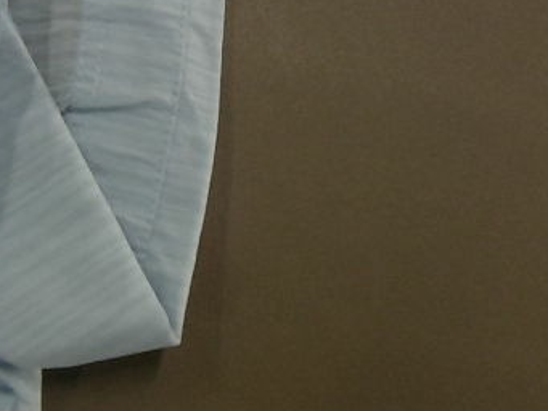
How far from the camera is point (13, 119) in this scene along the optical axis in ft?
0.661

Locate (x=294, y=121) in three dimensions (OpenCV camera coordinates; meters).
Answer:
(0.006, -0.025, 0.224)

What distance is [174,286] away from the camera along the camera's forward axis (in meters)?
0.206

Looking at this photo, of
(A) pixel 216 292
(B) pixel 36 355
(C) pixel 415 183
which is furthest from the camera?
(C) pixel 415 183

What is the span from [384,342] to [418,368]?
13 millimetres

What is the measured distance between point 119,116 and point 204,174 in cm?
2.9

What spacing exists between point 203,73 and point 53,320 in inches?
3.22

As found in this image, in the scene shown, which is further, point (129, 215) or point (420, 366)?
point (420, 366)

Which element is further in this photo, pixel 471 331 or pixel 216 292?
pixel 471 331

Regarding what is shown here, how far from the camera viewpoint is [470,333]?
23.3 cm

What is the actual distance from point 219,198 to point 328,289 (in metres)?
0.042

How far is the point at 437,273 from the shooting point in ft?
0.762

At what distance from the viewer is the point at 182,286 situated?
0.676 feet

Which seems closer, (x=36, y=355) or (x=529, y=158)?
(x=36, y=355)

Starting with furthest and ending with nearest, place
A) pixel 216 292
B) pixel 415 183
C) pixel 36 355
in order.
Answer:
pixel 415 183, pixel 216 292, pixel 36 355

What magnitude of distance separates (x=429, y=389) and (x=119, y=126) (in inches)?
4.77

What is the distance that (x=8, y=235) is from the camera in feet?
0.644

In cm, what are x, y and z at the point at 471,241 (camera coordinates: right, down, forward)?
(6.1, 1.1, 23.7)

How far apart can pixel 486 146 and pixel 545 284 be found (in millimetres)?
48

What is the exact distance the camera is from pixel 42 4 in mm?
207

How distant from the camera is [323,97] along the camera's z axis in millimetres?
227

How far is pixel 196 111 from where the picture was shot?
214 millimetres

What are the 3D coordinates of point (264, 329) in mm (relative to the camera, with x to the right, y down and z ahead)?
(-3, 36, 215)
